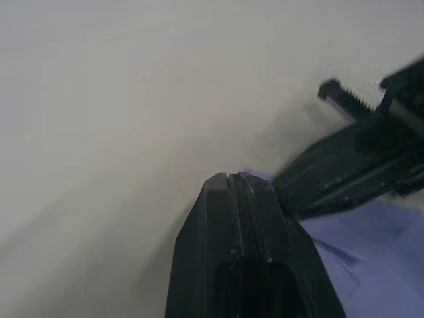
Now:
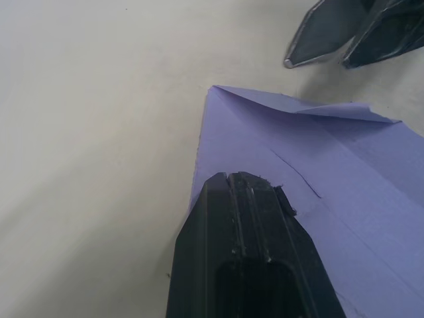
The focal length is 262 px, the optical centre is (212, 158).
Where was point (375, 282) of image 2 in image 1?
out of view
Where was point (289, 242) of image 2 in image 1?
on the gripper
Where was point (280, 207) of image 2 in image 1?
on the gripper
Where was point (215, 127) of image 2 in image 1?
hidden
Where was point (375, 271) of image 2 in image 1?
out of view
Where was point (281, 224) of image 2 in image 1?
on the gripper
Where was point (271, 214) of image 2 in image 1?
on the gripper
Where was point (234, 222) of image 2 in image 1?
on the gripper
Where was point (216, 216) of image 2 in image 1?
on the gripper
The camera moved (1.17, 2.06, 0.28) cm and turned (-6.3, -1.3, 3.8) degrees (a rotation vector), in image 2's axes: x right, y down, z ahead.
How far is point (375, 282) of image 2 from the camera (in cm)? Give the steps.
Match in image 1: out of view, so can't triangulate
Depth by eye ≈ 8.8 cm
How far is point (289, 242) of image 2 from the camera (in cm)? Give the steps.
Match in image 1: it moves with the camera, so can't triangulate
Depth by eye ≈ 6.0 cm
